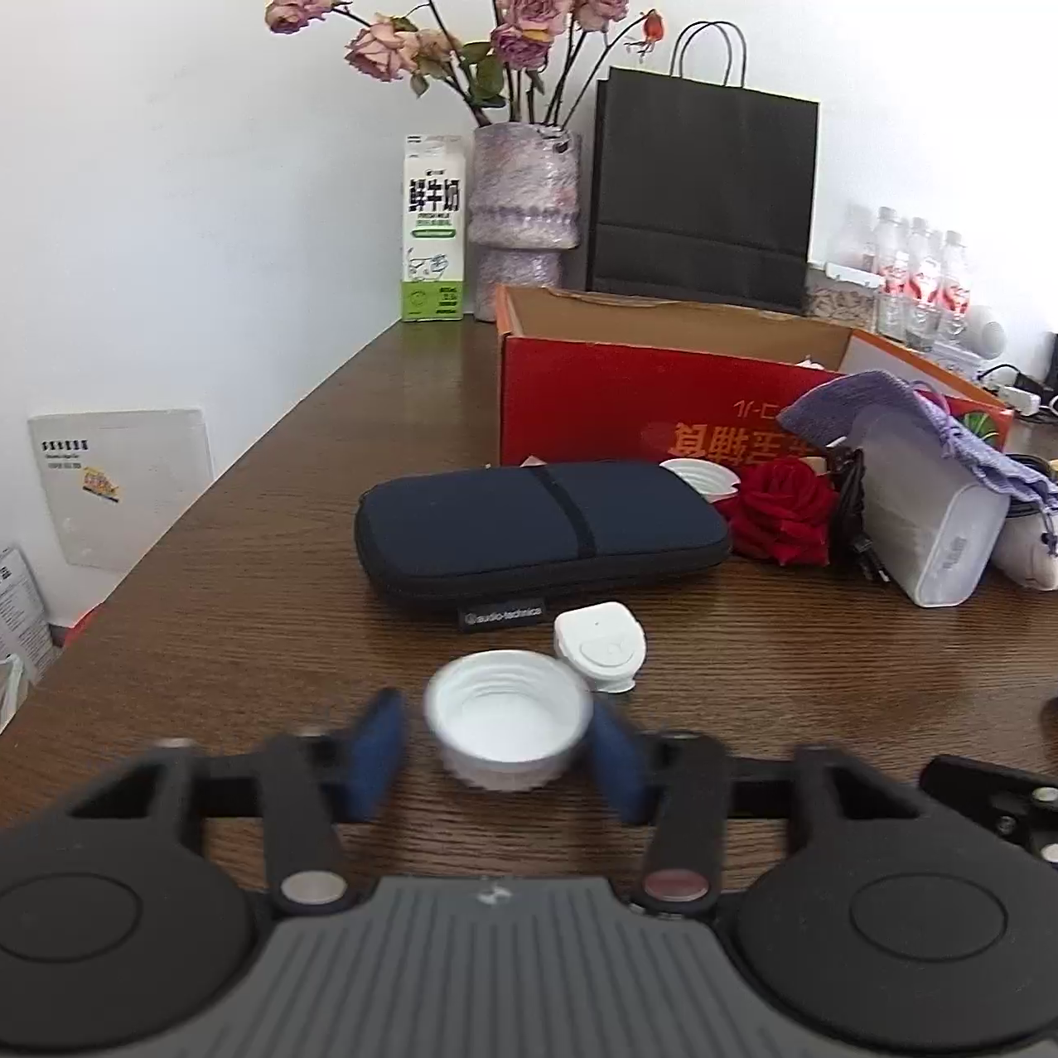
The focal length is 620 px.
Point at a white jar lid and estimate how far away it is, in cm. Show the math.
Location: (507, 730)
Opposite edges: (507, 649), (507, 791)
Span in pixels = 791 - 649 = 142 px
Real span ≈ 3.7 cm
Distance = focal length · real span / span in pixels = 620 · 3.7 / 142 = 16.2 cm
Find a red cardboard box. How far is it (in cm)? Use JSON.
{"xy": [635, 398], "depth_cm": 29.1}
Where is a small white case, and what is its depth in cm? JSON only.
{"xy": [602, 644], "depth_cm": 18.6}
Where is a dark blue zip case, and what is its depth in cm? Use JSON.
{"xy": [544, 531], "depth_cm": 21.2}
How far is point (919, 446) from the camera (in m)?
0.215
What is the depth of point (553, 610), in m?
0.220
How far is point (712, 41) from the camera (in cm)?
55.1
